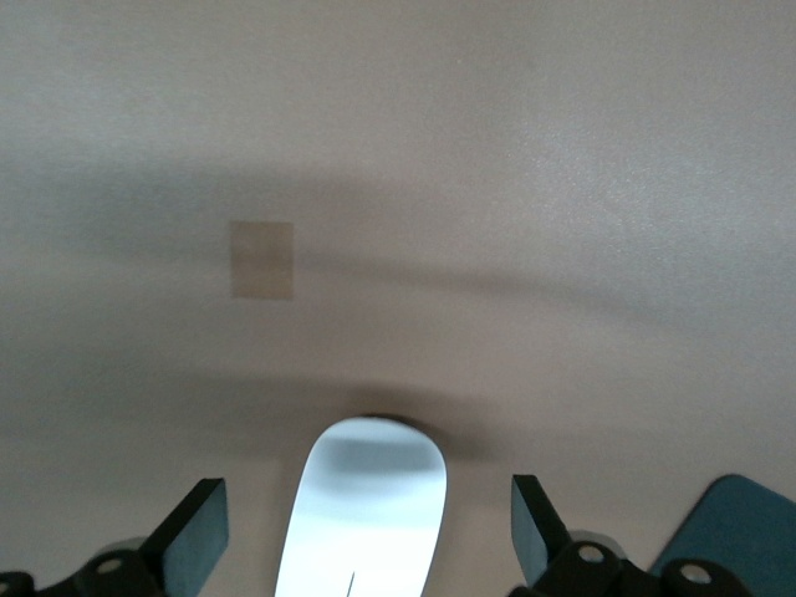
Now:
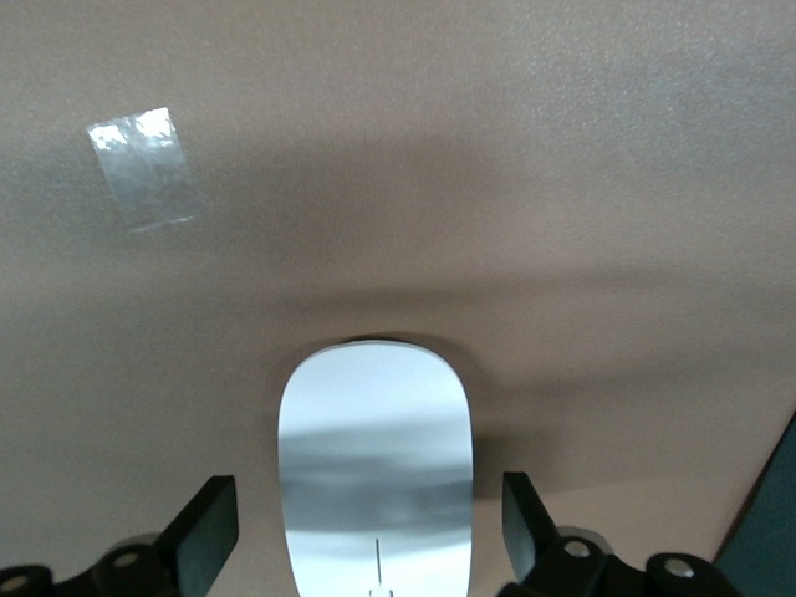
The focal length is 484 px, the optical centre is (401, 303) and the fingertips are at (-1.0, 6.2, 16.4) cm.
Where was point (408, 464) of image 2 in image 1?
[392, 513]
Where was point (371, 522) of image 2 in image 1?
[351, 554]
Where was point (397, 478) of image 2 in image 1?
[381, 522]
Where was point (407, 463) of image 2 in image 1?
[391, 512]
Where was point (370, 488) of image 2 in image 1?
[358, 530]
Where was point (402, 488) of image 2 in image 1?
[382, 532]
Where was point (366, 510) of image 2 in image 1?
[351, 547]
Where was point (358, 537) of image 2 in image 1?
[338, 565]
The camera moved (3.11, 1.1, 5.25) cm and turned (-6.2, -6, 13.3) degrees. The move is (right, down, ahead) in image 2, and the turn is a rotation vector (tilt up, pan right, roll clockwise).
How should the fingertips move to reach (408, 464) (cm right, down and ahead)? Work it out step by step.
Match in image 1: (392, 513)
Lens distortion: small
Without the rotation = (392, 513) rotated by (6.2, 6, -13.3) degrees = (483, 446)
Parallax in x = 483 - 408 = 75 px
Pixels from centre = 483 - 401 = 82 px
Depth = (focal length × move right - pixels from centre × move ahead) / parallax = (484 × 3.11 - 82 × 5.25) / 75 = (1505.24 - 430.5) / 75 = 1074.74 / 75 = 14.3 cm
Right of the camera = (x - centre x) × depth / focal length = (408 - 401) × 14.3 / 484 = 0.2 cm
Down from the camera = (y - centre y) × depth / focal length = (464 - 303) × 14.3 / 484 = 4.8 cm
Offset = (right, down, depth) - fingertips = (0.2, 4.8, 14.3) - (-1.0, 6.2, 16.4) = (1.2, -1.4, -2.1) cm
Is that point where the fingertips would close? maybe
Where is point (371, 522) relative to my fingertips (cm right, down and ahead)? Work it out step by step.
Match in image 1: (351, 554)
Lens distortion: small
Without the rotation = (351, 554) rotated by (6.2, 6, -13.3) degrees = (453, 490)
Parallax in x = 453 - 371 = 82 px
Pixels from centre = 453 - 401 = 52 px
Depth = (focal length × move right - pixels from centre × move ahead) / parallax = (484 × 3.11 - 52 × 5.25) / 82 = (1505.24 - 273) / 82 = 1232.24 / 82 = 15.0 cm
Right of the camera = (x - centre x) × depth / focal length = (371 - 401) × 15.0 / 484 = -0.9 cm
Down from the camera = (y - centre y) × depth / focal length = (522 - 303) × 15.0 / 484 = 6.8 cm
Offset = (right, down, depth) - fingertips = (-0.9, 6.8, 15.0) - (-1.0, 6.2, 16.4) = (0.1, 0.6, -1.4) cm
Is that point where the fingertips would close? yes
